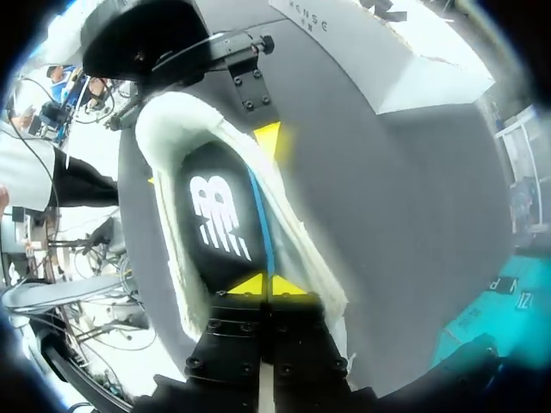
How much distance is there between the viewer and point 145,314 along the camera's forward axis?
0.653 metres

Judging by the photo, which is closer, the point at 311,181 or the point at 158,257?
the point at 311,181

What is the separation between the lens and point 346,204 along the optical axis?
16.2cm

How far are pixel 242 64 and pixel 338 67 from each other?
0.157m

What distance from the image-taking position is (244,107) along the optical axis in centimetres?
11.4

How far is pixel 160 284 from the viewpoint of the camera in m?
0.189

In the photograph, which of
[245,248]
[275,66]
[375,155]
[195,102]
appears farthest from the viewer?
[275,66]

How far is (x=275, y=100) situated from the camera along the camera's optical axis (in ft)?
0.594

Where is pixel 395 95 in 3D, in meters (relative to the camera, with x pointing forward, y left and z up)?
(0.123, -0.126, 0.113)

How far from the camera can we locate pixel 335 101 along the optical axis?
170 millimetres

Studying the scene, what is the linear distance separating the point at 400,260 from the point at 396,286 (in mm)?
29

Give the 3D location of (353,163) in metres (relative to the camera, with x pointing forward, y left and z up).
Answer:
(0.163, -0.083, 0.044)

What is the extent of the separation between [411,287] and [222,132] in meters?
0.230

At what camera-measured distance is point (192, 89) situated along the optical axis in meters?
0.203

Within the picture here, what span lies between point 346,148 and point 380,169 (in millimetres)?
42

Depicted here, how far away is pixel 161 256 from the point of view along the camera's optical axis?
191 millimetres

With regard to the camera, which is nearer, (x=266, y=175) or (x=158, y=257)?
(x=266, y=175)
